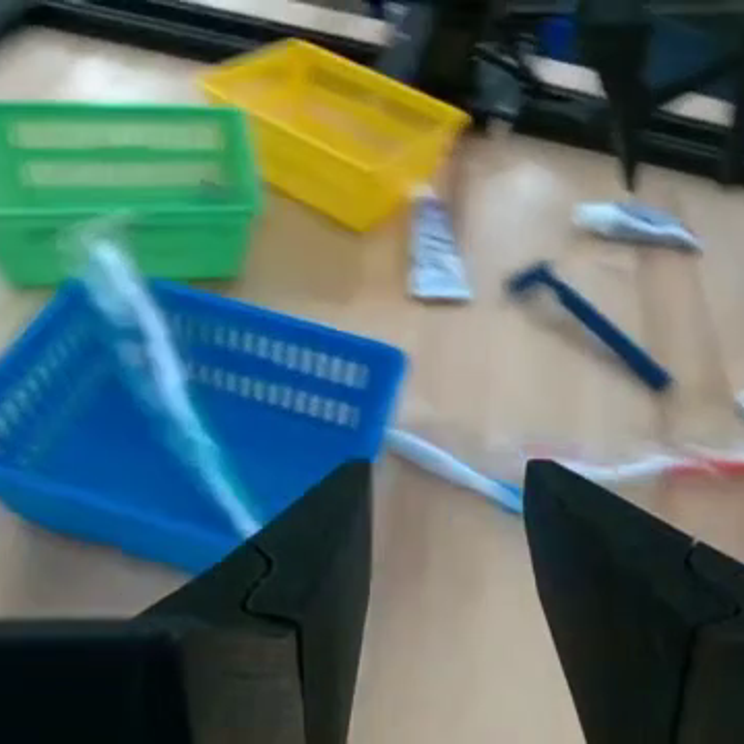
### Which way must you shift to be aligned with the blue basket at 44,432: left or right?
left

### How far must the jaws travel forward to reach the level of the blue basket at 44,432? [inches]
6.5

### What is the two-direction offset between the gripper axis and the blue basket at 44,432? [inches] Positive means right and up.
-6.3, -2.5

